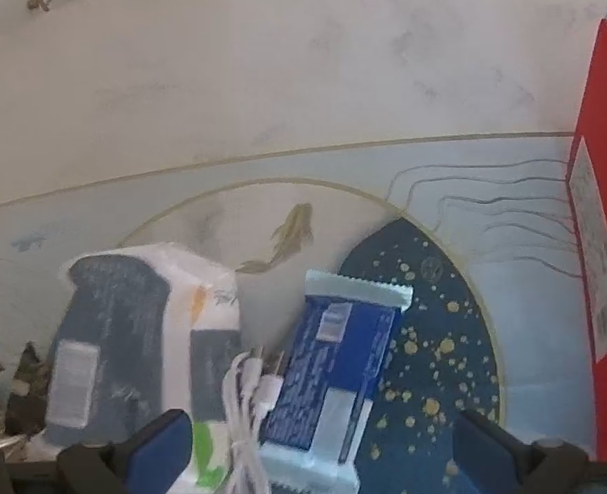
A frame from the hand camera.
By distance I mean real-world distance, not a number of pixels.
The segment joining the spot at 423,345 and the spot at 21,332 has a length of 20.9 centimetres.
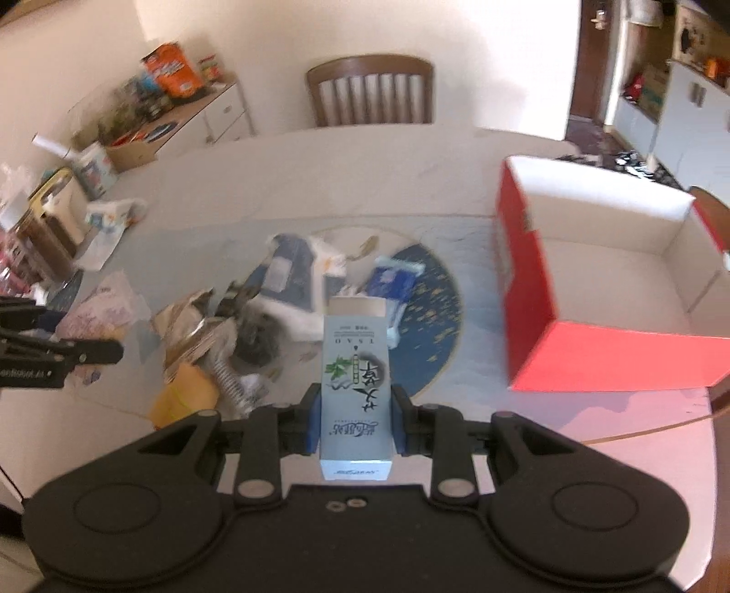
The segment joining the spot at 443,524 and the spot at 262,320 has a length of 23.9 centimetres.
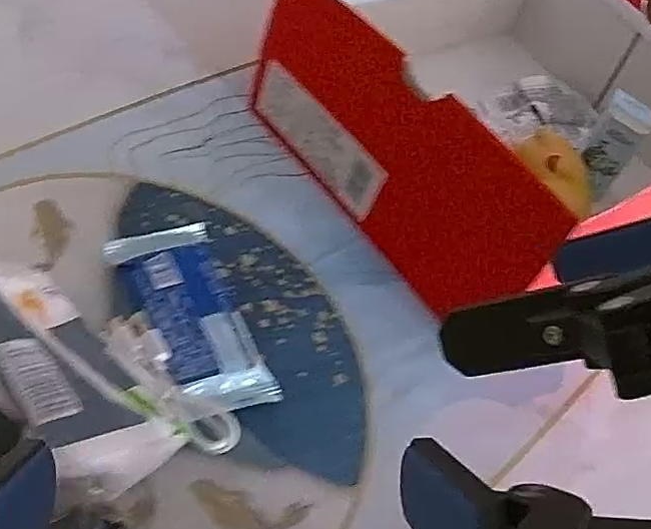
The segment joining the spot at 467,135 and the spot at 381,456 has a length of 14.8 centimetres.
